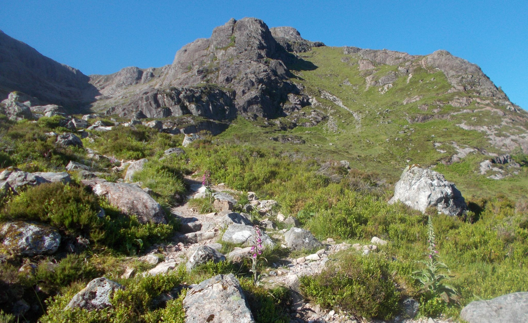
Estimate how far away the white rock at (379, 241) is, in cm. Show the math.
Endpoints: (371, 239), (387, 242)
Actual size ≈ 34.0 cm
Size in the image = √((387 - 371)² + (242 - 239)²) = 16 px
Focal length ≈ 260 px
Depth = focal length × actual size / size in the image = 260 × 34.0 / 16 = 552.5 cm
